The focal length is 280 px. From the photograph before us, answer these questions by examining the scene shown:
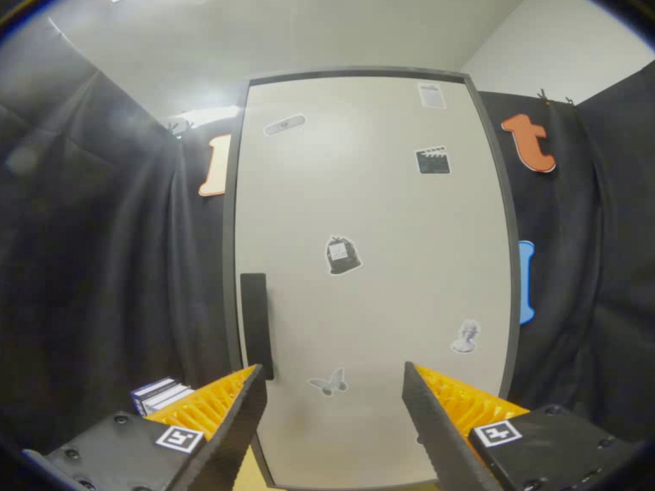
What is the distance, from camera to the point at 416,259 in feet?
0.958

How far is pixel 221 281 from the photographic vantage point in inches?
35.62

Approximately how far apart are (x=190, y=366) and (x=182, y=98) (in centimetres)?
219.9

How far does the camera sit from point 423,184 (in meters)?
0.303

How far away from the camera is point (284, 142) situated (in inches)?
12.87

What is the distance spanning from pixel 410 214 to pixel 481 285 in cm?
12.5

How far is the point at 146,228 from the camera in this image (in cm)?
85.1

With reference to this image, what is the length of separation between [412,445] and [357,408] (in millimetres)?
112

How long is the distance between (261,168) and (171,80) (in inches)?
83.48

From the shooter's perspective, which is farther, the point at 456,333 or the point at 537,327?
the point at 537,327

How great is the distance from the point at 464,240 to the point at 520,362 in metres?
0.835

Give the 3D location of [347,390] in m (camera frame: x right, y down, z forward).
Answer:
(0.022, 0.189, 0.278)

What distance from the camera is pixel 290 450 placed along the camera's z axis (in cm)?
27.0

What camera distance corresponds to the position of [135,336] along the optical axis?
0.712 m

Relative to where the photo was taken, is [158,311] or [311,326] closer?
[311,326]

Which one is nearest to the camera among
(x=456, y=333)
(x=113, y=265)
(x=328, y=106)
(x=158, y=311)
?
(x=456, y=333)

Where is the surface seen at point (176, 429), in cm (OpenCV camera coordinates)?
(-5.1, 6.8, 6.2)

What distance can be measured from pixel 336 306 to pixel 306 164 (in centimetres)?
19.1

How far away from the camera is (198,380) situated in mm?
860

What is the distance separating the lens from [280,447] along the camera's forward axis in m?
0.271

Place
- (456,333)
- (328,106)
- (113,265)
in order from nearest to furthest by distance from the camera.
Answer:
(456,333), (328,106), (113,265)

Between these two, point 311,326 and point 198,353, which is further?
point 198,353

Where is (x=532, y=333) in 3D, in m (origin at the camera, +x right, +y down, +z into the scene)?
(0.708, 0.344, 0.727)
